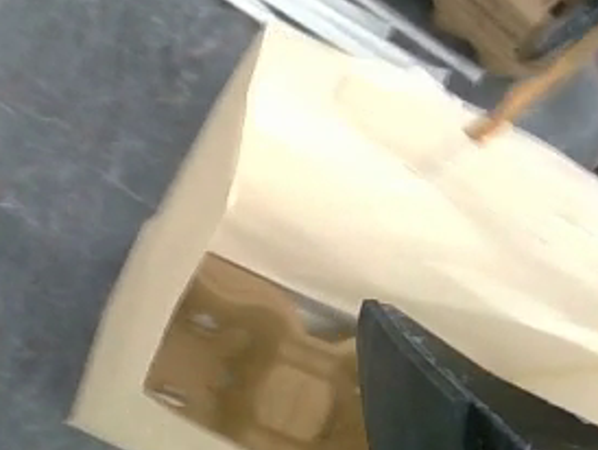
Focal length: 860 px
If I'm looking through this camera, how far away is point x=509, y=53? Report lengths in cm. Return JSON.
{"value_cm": 52.8}
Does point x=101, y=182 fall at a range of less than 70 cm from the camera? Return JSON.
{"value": true}
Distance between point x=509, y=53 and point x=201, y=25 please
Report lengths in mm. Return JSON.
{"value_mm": 186}
